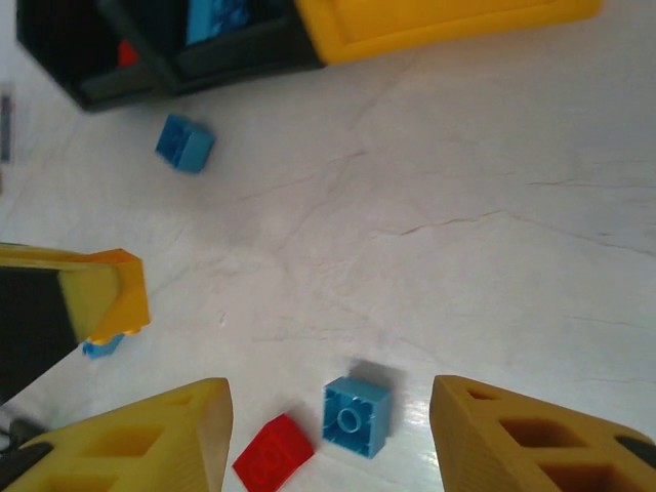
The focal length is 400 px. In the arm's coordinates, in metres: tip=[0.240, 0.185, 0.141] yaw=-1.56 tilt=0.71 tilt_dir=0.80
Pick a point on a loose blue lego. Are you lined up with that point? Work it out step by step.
Loose blue lego: pixel (355, 416)
Going straight down, the gripper lands at: (464, 320)
Gap right in the image ~ -0.056 m
Gap up in the image ~ -0.055 m
Image right, in the arm's axes = (cos(yaw), sin(yaw)) = (cos(-1.56), sin(-1.56)) = (0.011, -1.000)
Image up, in the arm's axes = (-sin(yaw), cos(yaw)) = (1.000, 0.011)
Move = gap right * image right + gap up * image up = -0.056 * (0.011, -1.000) + (-0.055) * (1.000, 0.011) = (-0.056, 0.055) m
New position = tip + move = (0.240, 0.185) + (-0.056, 0.055) = (0.184, 0.240) m
Distance to move = sqrt((-0.056)**2 + 0.055**2) = 0.078 m
Lined up (within 0.02 m)? 0.078 >= 0.02, so no
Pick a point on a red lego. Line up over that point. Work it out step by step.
Red lego: pixel (273, 452)
Going straight down, the gripper lands at: (464, 320)
Gap right in the image ~ -0.111 m
Gap up in the image ~ -0.088 m
Image right, in the arm's axes = (cos(yaw), sin(yaw)) = (cos(-1.56), sin(-1.56)) = (0.011, -1.000)
Image up, in the arm's axes = (-sin(yaw), cos(yaw)) = (1.000, 0.011)
Move = gap right * image right + gap up * image up = -0.111 * (0.011, -1.000) + (-0.088) * (1.000, 0.011) = (-0.089, 0.110) m
New position = tip + move = (0.240, 0.185) + (-0.089, 0.110) = (0.151, 0.295) m
Distance to move = sqrt((-0.089)**2 + 0.110**2) = 0.141 m
Lined up before moving (within 0.02 m)? 0.141 >= 0.02, so no
